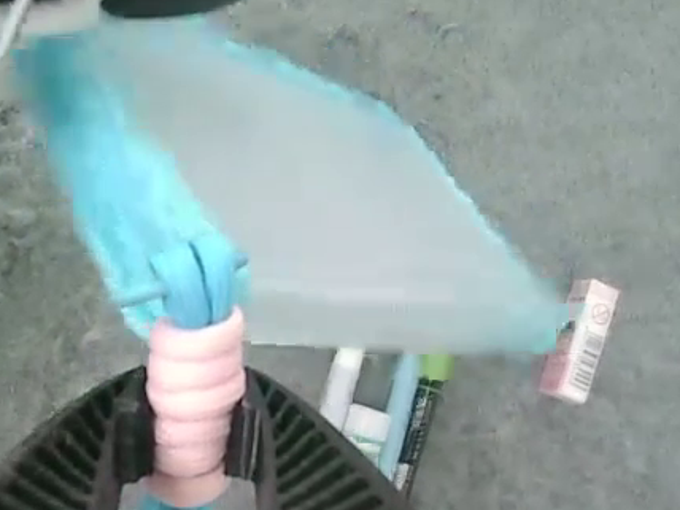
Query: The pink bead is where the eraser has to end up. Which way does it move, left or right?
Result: left
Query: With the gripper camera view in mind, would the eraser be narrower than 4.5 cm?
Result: yep
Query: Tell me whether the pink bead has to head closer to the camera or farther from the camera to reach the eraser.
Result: farther
